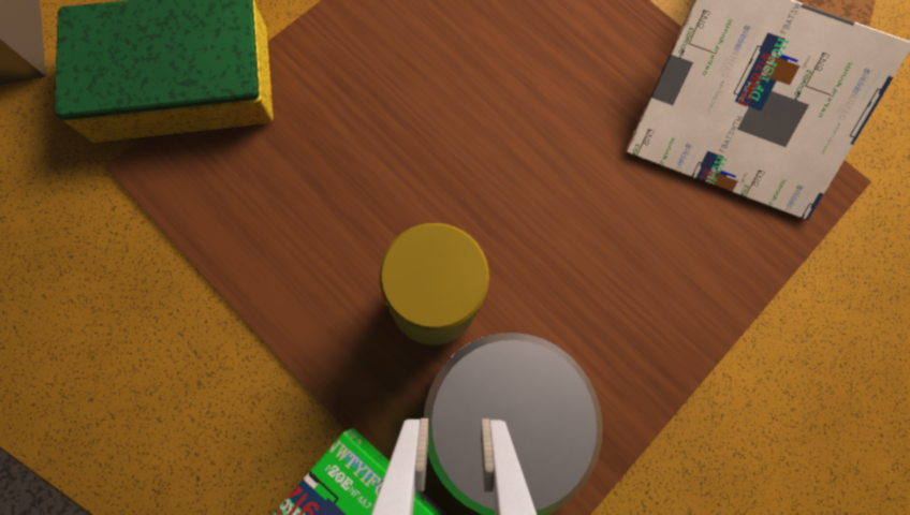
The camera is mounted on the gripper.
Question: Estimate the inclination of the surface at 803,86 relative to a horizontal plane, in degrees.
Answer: approximately 33 degrees

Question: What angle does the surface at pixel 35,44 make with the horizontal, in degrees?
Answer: approximately 90 degrees

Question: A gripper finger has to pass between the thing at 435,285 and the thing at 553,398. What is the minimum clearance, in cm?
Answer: approximately 0.7 centimeters

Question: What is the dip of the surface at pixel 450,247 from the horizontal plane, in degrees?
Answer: approximately 0 degrees

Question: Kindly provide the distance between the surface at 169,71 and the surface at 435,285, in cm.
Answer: approximately 19.4 centimeters

